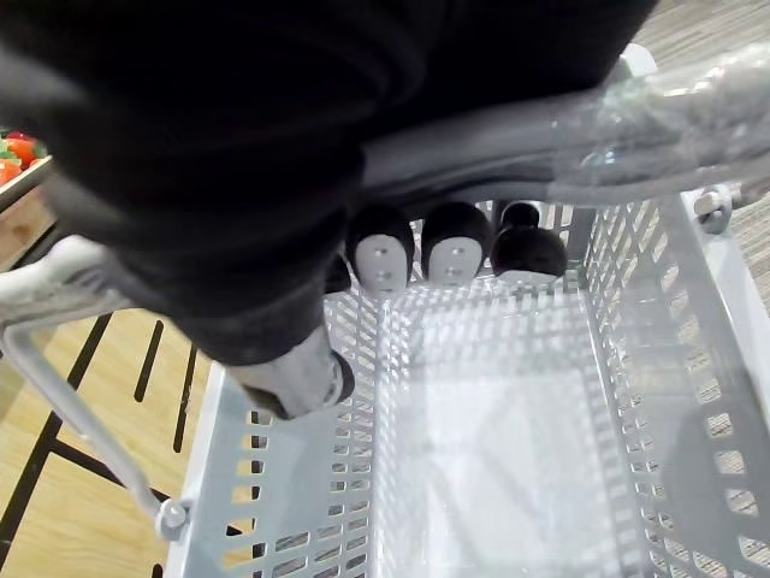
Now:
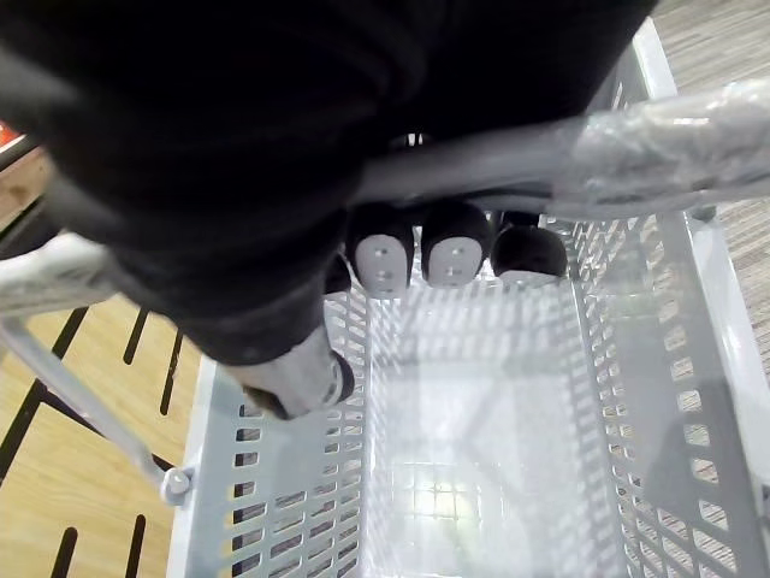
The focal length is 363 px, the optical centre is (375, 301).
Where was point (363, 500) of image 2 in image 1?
[366, 532]
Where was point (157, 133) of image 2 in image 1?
on the gripper
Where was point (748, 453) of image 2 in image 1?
out of view
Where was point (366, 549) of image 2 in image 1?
out of view
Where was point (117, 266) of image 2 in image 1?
on the gripper
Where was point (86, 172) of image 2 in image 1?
on the gripper
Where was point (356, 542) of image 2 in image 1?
out of view
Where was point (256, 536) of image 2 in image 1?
out of view
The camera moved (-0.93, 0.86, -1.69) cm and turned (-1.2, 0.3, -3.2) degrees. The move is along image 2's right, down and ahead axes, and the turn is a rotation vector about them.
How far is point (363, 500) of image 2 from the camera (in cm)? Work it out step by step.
In image 1: (366, 532)
Lens distortion: small
Corrected for the turn = (366, 532) rotated by (1.2, -0.3, 3.2) degrees = (352, 521)
Parallax in y = 521 - 500 = 21 px
Pixels from centre = 521 - 301 = 220 px
Depth = (focal length * move down - pixels from centre * move ahead) / parallax = (363 * 0.86 - 220 * (-1.69)) / 21 = (312.18 - (-371.8)) / 21 = 683.98 / 21 = 32.6 cm
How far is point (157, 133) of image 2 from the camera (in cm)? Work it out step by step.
In image 1: it moves with the camera, so can't triangulate
Estimated depth ≈ 4.6 cm
